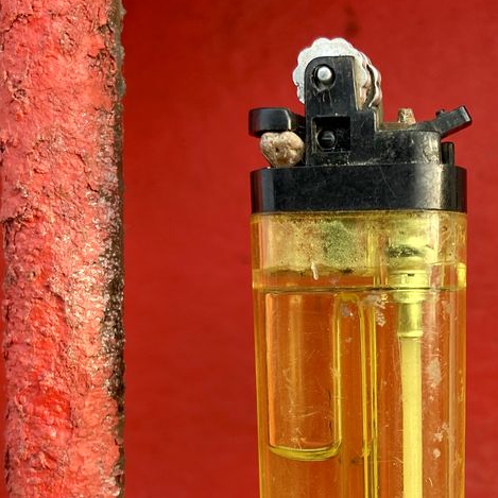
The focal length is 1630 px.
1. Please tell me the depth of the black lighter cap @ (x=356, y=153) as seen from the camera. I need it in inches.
6.8 in.
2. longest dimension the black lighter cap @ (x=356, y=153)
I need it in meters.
Maybe 0.023 m.
